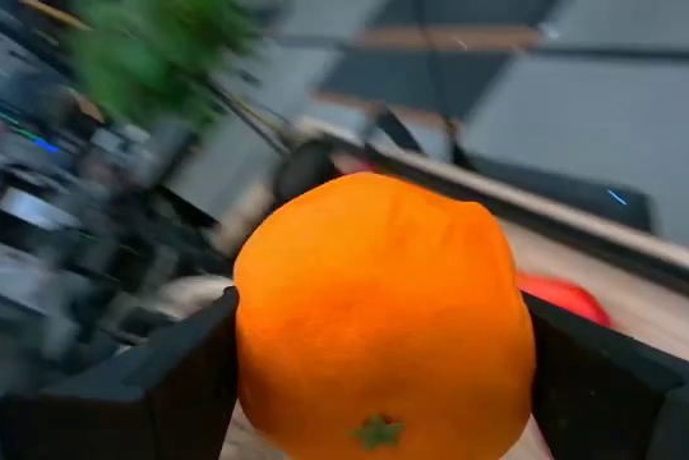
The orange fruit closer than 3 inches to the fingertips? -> yes
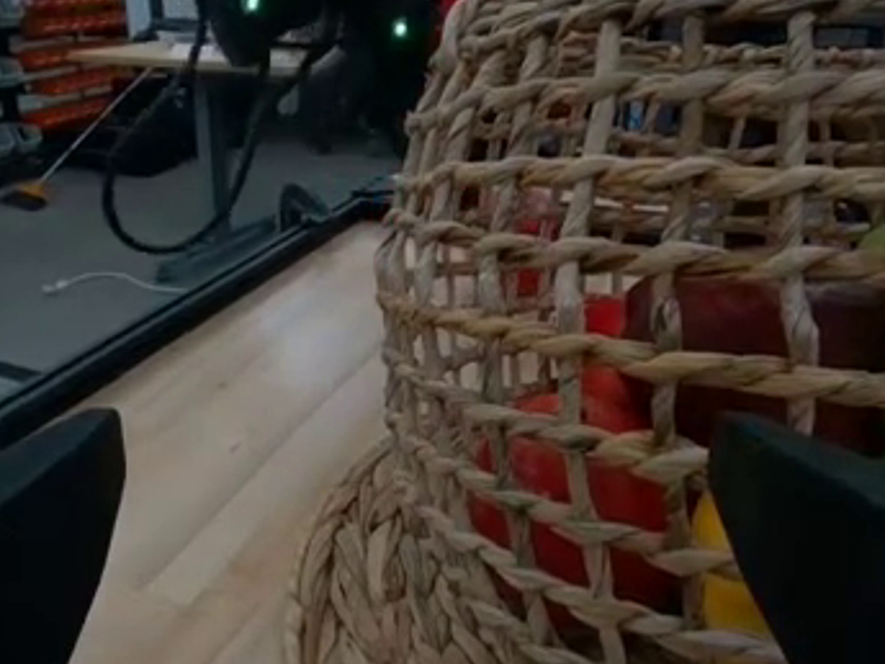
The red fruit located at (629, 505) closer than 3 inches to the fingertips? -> no
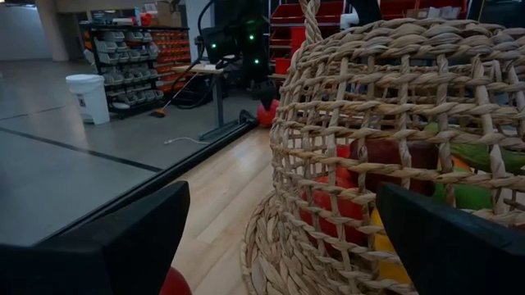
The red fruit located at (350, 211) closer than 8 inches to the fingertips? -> yes
